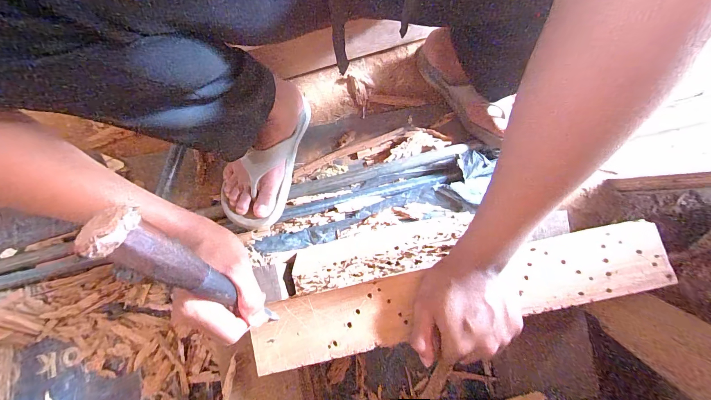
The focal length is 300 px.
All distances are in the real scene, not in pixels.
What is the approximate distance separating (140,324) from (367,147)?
497 millimetres

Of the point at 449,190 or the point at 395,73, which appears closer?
the point at 449,190

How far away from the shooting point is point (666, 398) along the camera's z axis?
1.146ft

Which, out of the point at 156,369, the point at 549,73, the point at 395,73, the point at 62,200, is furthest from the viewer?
the point at 395,73

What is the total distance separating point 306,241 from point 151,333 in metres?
0.297

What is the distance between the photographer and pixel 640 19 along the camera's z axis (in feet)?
0.424

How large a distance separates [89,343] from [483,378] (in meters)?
0.644

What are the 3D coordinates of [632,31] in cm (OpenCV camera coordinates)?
(12.4, -7.6, 13.5)

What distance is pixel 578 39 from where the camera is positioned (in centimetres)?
17.1

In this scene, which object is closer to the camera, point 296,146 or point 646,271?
point 646,271

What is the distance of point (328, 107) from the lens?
60.8 cm

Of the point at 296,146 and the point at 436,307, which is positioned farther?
the point at 296,146

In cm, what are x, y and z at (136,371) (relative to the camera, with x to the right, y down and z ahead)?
(-35.8, 28.0, 49.5)

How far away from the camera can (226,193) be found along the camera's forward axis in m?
0.513

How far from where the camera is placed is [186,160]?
547 millimetres

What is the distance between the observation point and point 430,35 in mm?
577

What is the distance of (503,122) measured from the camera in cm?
53.0

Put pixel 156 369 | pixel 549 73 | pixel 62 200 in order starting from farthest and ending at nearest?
pixel 156 369
pixel 62 200
pixel 549 73

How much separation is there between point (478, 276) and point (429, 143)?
0.323 meters

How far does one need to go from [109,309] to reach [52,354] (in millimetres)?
111

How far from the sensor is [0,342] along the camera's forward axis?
48.1cm

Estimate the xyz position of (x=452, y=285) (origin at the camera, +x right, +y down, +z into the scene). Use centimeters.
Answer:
(9.8, 8.6, 30.5)

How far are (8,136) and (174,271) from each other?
6.18 inches
